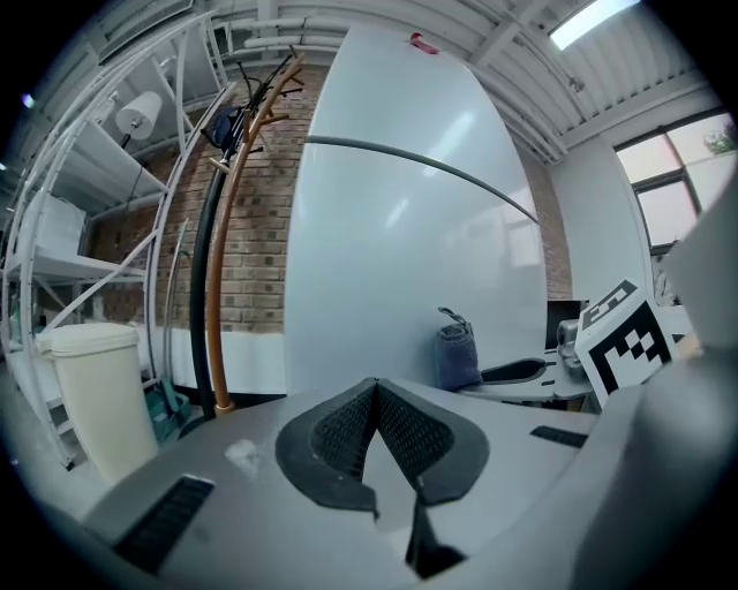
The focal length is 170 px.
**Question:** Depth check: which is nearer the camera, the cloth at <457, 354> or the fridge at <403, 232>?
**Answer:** The cloth.

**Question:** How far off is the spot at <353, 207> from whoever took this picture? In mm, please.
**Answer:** 171 mm.

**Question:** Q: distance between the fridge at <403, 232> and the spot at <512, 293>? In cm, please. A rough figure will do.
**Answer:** 21 cm.

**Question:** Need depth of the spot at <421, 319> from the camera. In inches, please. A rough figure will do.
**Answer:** 7 in.

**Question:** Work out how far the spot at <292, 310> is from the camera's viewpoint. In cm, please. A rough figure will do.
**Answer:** 15 cm.

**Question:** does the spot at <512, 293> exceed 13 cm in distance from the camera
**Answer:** Yes.

